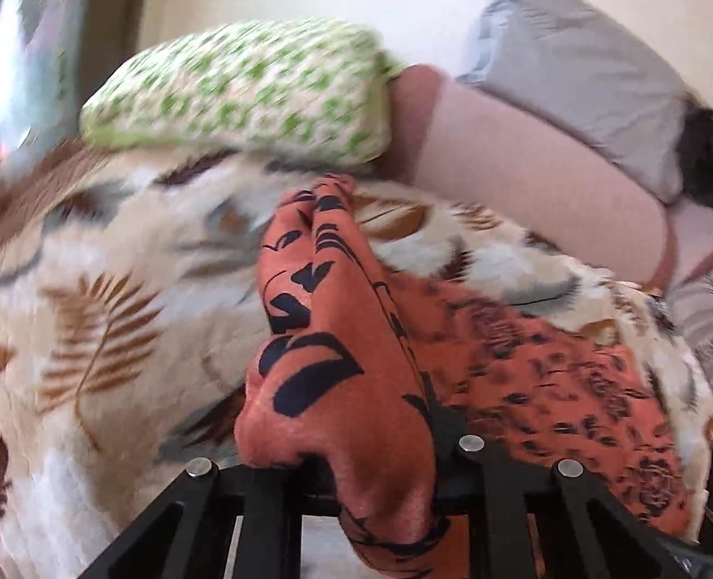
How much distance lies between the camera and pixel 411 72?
0.578 m

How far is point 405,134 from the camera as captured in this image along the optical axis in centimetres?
53.8

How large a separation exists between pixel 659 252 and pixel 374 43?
2.623 ft

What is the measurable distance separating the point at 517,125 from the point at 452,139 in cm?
14.8

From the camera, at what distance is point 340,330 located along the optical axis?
0.287ft

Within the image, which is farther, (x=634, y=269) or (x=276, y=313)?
(x=634, y=269)

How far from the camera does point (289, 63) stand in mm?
392

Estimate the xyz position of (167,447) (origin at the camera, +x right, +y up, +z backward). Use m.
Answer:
(-0.122, -0.099, -0.166)

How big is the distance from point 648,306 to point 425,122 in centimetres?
61.0

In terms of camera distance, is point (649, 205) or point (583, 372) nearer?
point (583, 372)

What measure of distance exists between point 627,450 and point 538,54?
729mm

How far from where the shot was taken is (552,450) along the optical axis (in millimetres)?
211

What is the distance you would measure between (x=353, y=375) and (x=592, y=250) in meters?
0.693

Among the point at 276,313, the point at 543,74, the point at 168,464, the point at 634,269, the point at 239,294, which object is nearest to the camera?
the point at 276,313

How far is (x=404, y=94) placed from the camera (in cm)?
53.9

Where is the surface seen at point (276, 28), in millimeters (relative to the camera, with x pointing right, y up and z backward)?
(-146, 445, -418)

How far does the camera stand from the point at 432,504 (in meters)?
0.069

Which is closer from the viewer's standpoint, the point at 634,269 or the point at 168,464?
the point at 168,464

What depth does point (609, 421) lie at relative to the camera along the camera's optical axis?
24.2cm

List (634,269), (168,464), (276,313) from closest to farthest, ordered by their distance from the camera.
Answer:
(276,313) < (168,464) < (634,269)

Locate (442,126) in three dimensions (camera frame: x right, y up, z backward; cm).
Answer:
(14.8, 29.2, -52.1)

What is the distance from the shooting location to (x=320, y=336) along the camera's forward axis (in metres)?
0.084

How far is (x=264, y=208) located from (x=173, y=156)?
20.8cm
